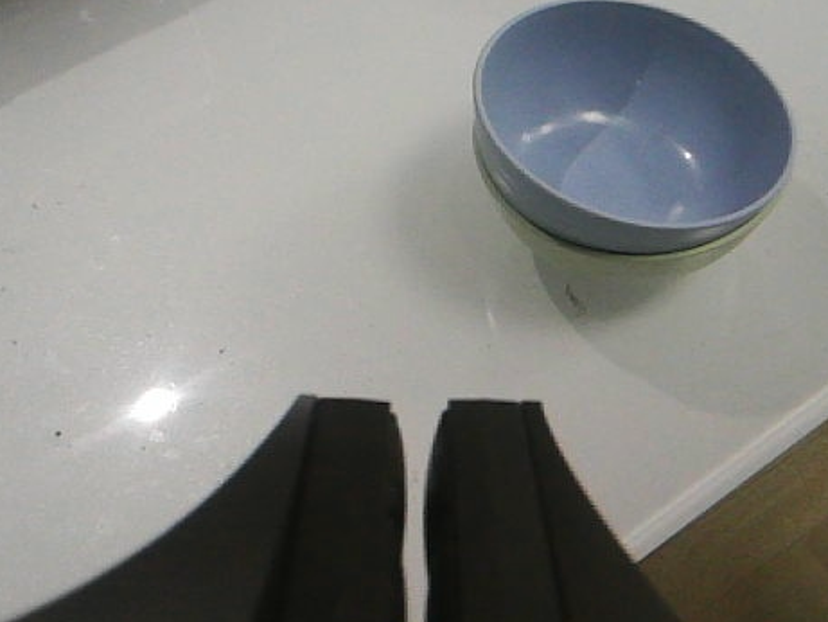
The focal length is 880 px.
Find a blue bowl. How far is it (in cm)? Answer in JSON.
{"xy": [631, 132], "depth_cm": 42.3}
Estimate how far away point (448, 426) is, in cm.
10.9
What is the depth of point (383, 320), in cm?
40.4
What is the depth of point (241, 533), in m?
0.08
